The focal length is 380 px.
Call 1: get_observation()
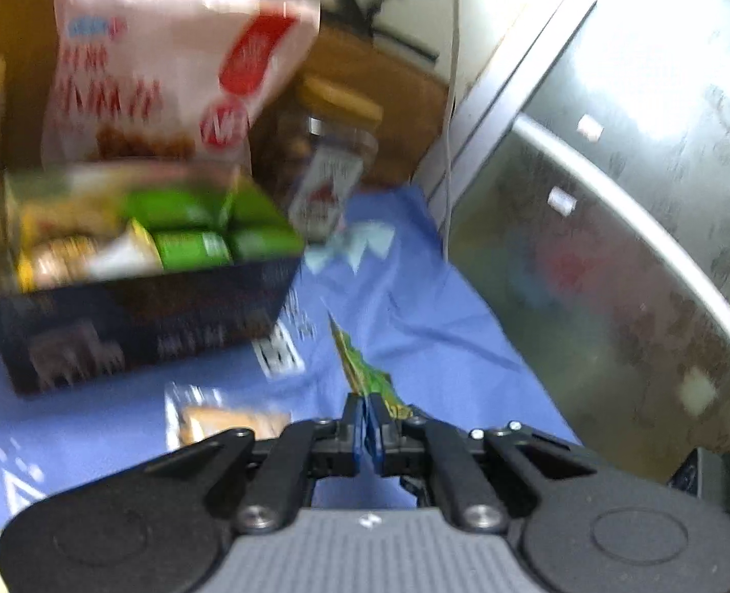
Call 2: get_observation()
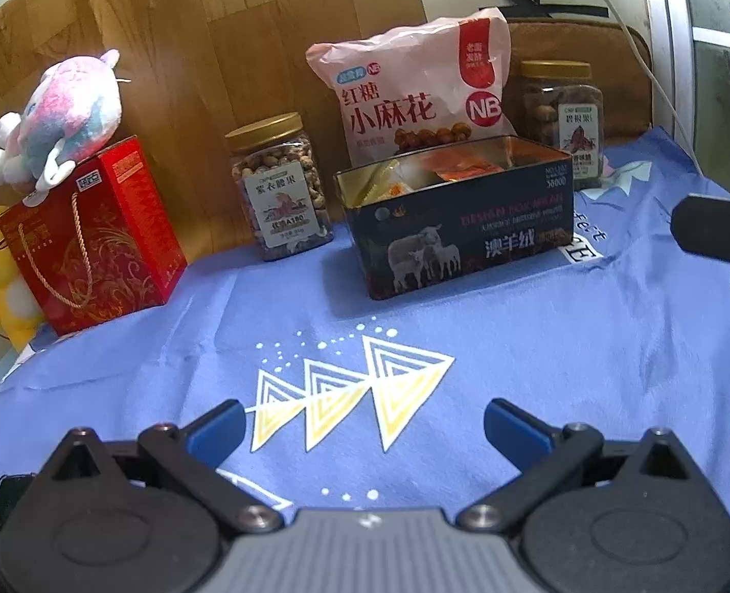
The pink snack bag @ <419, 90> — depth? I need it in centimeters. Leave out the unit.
37.0
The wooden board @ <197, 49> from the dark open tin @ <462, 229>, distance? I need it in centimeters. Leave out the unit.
39.0
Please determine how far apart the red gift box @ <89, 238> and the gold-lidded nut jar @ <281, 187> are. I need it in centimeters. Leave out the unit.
23.4
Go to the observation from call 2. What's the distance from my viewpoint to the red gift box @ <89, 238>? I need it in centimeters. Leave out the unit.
34.8
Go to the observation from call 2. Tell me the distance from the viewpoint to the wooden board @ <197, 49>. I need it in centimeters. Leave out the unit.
36.5
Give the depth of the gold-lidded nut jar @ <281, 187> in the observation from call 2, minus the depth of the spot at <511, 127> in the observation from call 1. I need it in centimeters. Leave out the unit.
-11.2
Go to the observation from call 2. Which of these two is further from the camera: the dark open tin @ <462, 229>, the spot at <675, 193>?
spot at <675, 193>
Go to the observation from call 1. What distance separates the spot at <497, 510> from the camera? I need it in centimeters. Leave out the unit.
6.0
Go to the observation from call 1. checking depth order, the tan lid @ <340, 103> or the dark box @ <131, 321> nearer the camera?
dark box
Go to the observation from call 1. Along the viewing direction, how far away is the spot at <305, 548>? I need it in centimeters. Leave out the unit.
5.2
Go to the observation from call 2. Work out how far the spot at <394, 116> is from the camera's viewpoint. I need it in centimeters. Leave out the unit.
38.8
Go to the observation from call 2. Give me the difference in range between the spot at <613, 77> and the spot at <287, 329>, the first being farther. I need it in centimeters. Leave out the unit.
11.4
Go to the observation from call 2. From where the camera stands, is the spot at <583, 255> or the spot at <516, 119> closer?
spot at <583, 255>
